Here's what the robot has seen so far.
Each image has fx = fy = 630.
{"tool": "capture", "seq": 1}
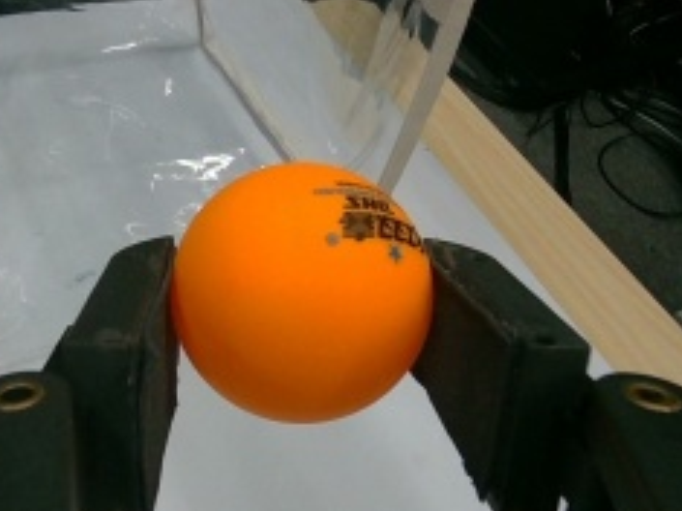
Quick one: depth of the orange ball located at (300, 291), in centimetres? 7 centimeters
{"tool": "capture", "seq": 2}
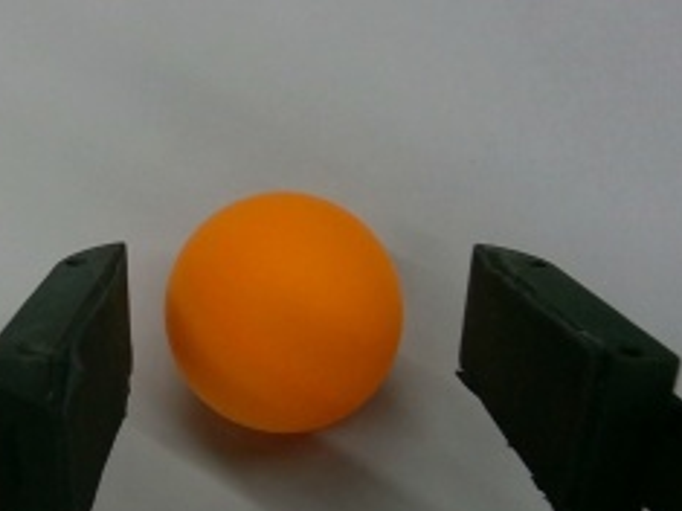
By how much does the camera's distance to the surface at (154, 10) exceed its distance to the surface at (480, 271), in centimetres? 5 centimeters
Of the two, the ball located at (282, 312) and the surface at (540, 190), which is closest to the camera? the ball located at (282, 312)
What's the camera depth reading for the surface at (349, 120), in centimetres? 15 centimeters
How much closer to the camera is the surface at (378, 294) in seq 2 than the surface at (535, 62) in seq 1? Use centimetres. 153 centimeters
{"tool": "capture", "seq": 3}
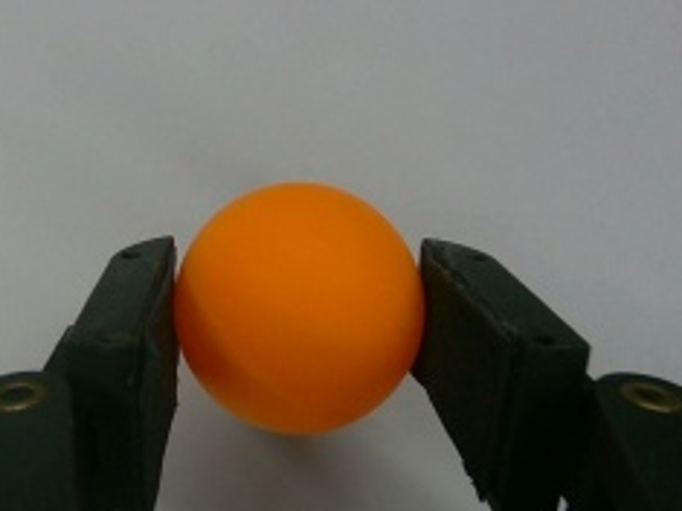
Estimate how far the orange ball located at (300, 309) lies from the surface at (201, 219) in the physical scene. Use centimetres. 8 centimeters
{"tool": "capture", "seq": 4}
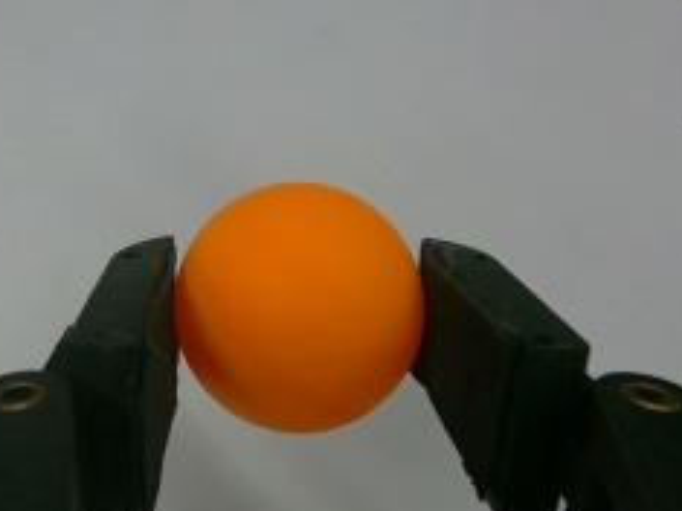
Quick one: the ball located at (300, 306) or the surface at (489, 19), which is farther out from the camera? the surface at (489, 19)
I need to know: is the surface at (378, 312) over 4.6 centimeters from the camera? yes
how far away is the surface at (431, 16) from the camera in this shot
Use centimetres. 27 centimeters
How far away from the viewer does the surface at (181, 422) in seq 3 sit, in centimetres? 14 centimeters
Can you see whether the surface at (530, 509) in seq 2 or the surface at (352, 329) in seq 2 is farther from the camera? the surface at (530, 509) in seq 2
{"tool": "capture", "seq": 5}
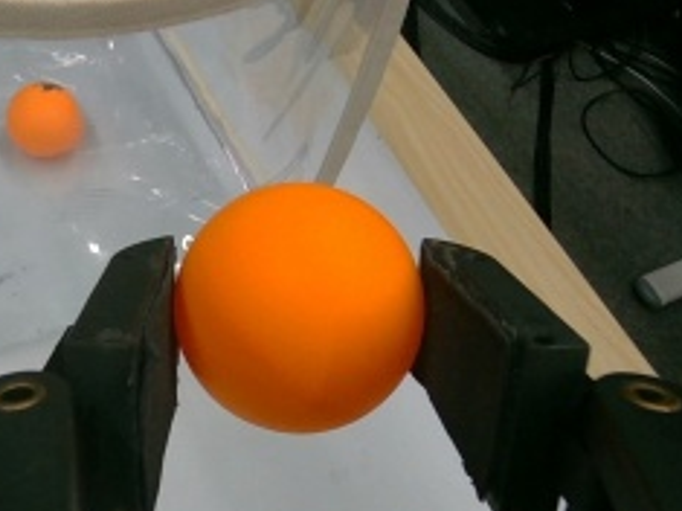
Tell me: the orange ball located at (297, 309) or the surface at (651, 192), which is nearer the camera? the orange ball located at (297, 309)
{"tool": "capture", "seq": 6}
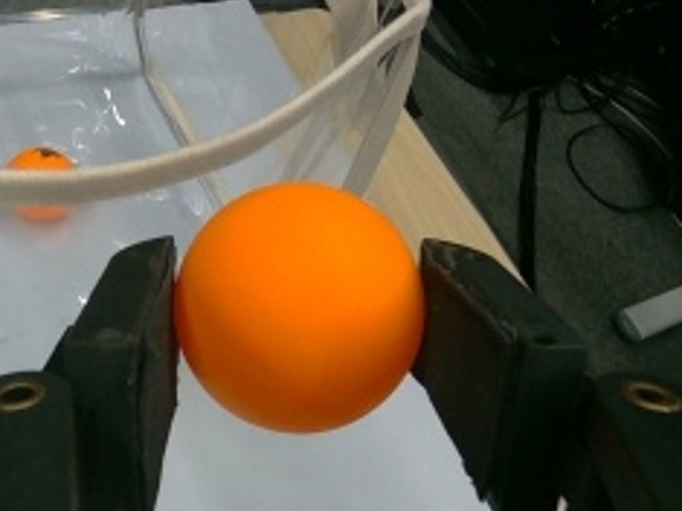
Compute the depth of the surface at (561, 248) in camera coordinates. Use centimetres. 145 centimeters
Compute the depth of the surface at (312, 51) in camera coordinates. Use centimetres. 52 centimeters
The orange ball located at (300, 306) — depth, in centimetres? 8 centimeters
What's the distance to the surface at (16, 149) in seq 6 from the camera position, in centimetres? 36 centimeters
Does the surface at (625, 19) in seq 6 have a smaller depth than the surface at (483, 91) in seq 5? no
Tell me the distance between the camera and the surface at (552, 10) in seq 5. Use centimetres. 156 centimeters
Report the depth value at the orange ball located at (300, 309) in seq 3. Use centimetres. 8 centimeters
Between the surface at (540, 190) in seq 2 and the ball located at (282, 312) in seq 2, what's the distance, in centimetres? 8 centimeters
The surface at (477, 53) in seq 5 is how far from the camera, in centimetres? 159 centimeters
